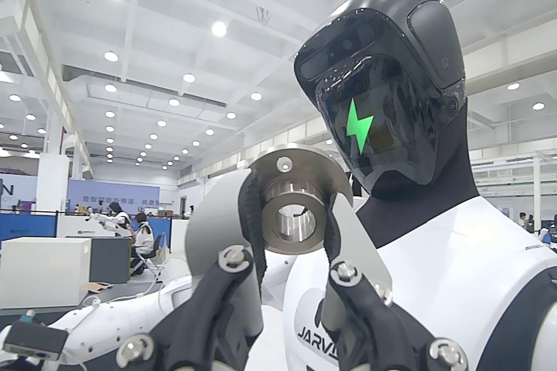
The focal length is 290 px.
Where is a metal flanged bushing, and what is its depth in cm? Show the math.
Position in the image: (298, 181)
Edge pixels: (294, 144), (314, 250)
Size in pixels = √((314 − 294)² + (250 − 144)²) = 108 px
Real size ≈ 5.2 cm
Depth = focal length × real size ÷ size in pixels = 290 × 5.2 ÷ 108 = 14.0 cm
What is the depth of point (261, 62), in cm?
580.8
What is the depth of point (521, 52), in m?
4.62
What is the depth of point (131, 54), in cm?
561.1
